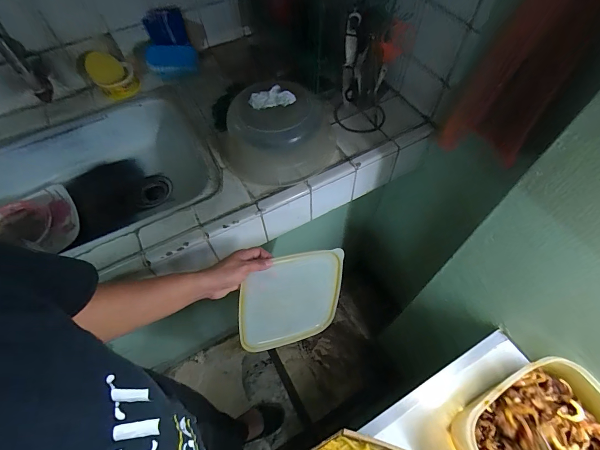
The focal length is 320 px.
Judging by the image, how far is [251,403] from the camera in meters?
1.171

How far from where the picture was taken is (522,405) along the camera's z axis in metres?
0.462

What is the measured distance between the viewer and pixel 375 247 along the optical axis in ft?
3.702

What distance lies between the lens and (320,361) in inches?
48.10

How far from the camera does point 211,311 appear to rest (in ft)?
3.346

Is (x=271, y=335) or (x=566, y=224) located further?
(x=271, y=335)

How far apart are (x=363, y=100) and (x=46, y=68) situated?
818mm

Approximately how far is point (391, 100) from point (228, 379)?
1.116 metres

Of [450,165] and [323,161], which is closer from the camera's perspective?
[323,161]

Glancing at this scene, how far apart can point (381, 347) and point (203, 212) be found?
892 mm

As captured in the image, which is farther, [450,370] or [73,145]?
[73,145]

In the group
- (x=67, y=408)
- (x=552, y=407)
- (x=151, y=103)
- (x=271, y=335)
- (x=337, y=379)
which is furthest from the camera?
(x=337, y=379)

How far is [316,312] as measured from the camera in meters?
0.674

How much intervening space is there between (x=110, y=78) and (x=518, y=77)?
3.262 ft

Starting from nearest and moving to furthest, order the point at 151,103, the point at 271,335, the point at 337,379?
the point at 271,335, the point at 151,103, the point at 337,379

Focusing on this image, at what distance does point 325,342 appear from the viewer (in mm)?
1240

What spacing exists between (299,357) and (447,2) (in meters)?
1.156

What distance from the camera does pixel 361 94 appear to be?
0.651 meters

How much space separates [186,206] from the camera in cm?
64.5

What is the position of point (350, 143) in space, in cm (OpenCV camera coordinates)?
(11.6, -18.4, 72.0)

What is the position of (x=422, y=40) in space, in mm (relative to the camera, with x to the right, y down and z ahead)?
(256, -384, 662)

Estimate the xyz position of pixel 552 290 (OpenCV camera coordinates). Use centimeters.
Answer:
(35.4, 9.2, 44.5)

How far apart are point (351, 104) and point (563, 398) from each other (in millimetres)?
632
